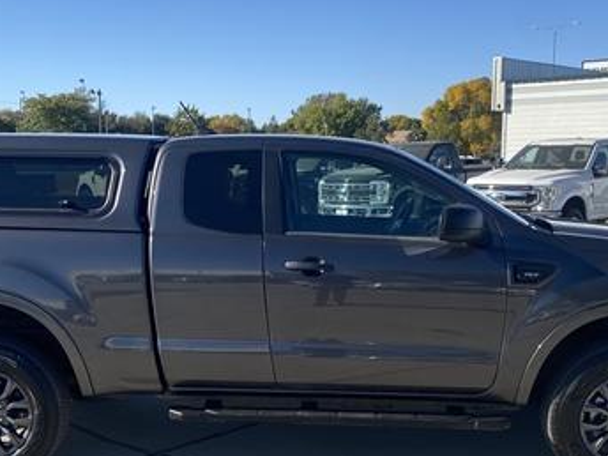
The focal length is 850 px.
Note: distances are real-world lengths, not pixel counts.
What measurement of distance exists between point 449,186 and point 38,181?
2.22m

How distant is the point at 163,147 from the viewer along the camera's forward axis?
471 cm

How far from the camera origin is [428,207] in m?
4.52

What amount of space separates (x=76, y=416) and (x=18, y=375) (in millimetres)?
1348

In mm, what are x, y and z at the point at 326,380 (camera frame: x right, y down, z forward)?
(117, 816, 4475)

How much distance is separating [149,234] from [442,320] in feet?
5.24

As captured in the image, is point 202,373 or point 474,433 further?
point 474,433

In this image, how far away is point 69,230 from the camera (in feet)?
14.6

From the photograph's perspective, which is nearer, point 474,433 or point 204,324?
point 204,324

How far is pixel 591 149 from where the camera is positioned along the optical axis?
16200 millimetres

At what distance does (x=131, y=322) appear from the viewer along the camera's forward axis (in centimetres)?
443

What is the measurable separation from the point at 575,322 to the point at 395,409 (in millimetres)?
1023

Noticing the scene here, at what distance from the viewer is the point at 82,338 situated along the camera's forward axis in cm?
443

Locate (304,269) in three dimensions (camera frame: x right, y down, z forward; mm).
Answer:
(3, 216, 4364)

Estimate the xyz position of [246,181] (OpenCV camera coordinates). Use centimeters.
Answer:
(-31, -25, 459)

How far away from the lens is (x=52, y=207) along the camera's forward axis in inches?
179

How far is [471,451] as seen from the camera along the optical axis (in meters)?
4.98

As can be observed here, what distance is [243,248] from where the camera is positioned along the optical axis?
174 inches

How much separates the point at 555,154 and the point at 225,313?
1343 cm

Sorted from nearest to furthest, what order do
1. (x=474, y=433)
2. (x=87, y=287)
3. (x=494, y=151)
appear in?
(x=87, y=287), (x=474, y=433), (x=494, y=151)

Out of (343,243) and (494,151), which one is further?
(494,151)

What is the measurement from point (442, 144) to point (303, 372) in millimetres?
16655

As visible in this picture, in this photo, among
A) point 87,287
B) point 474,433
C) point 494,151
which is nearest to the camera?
point 87,287
